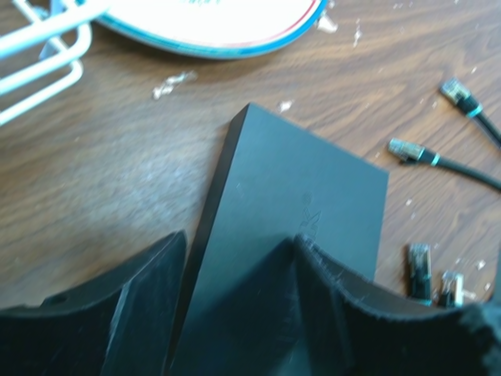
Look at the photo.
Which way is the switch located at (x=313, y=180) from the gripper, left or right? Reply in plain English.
Right!
